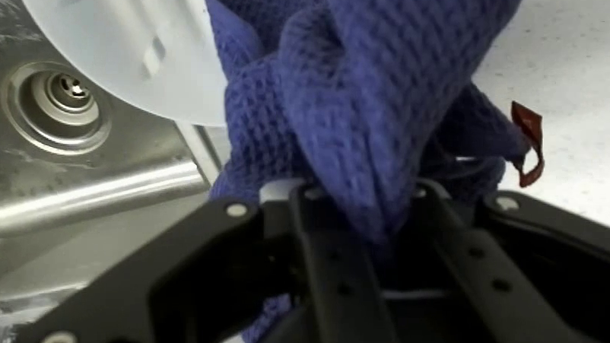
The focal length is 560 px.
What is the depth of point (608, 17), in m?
0.329
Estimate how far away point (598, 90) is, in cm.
35.7
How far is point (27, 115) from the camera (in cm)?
58.0
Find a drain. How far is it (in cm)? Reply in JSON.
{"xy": [56, 113], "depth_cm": 57.6}
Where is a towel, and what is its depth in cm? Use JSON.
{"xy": [360, 115], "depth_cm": 11.9}
